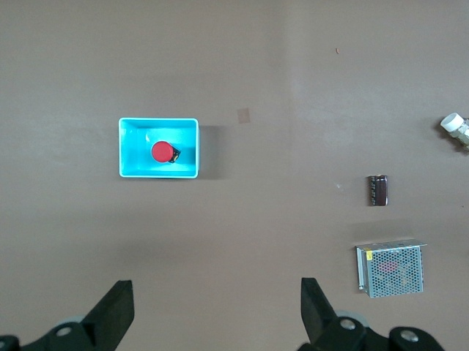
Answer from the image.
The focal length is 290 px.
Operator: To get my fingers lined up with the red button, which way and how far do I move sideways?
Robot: Left 123 mm.
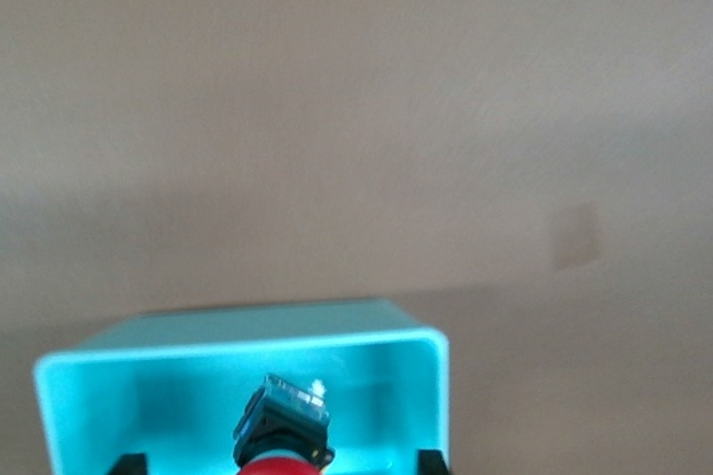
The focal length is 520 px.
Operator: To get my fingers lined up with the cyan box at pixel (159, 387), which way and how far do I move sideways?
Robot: Left 67 mm.
